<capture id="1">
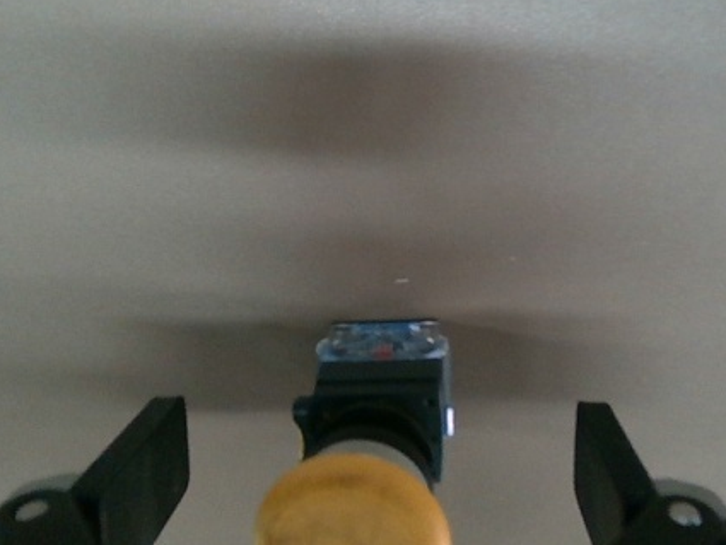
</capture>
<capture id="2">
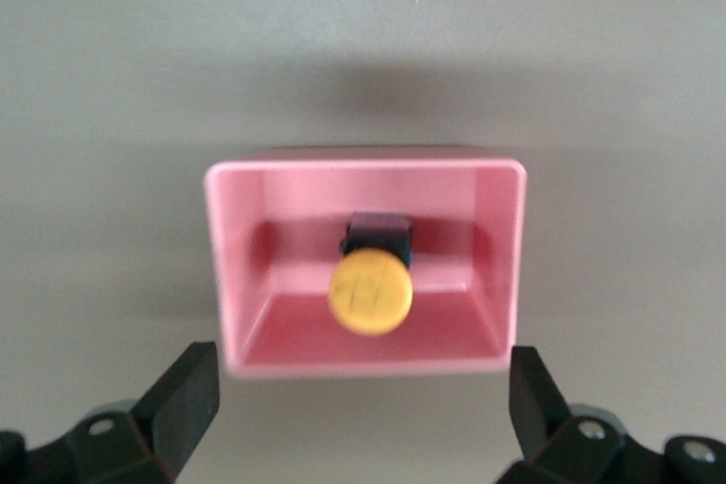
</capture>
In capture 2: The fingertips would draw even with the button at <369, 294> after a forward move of 61mm.
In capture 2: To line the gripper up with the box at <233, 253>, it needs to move 70mm to the left.
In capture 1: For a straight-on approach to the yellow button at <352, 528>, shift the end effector 4mm to the left and 1mm down.
